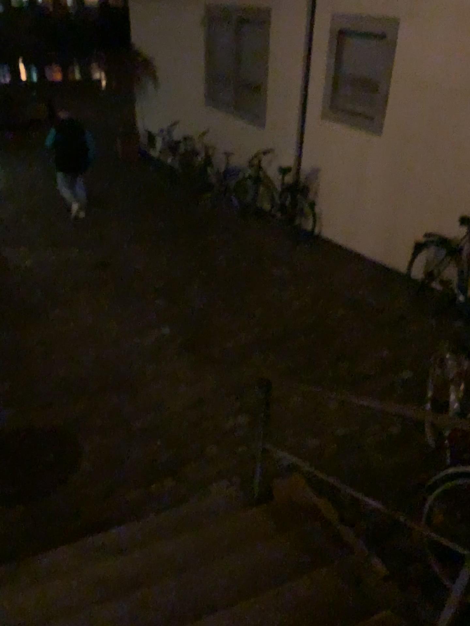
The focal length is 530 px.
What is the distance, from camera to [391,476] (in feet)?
10.9

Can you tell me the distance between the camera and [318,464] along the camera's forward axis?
3438 mm

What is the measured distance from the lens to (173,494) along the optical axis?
3178 mm

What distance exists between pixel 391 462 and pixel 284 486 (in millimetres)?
860

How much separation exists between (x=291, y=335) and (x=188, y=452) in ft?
5.59

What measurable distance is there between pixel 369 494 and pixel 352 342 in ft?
5.63

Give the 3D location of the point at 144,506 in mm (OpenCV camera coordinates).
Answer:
(-527, 1178, 3094)

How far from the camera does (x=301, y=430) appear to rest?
3.71 meters

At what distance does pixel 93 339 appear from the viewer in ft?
15.7

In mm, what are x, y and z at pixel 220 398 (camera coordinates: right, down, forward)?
(-105, 710, 4039)

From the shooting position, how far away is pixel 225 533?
8.65 ft

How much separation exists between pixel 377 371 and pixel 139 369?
1955 millimetres

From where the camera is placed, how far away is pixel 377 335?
4793 mm

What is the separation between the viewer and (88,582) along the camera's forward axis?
241 cm

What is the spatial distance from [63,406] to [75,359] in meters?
0.62

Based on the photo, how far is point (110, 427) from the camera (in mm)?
3752

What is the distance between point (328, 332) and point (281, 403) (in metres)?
1.14

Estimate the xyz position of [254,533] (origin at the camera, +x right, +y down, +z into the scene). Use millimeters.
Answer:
(102, 1126, 2607)
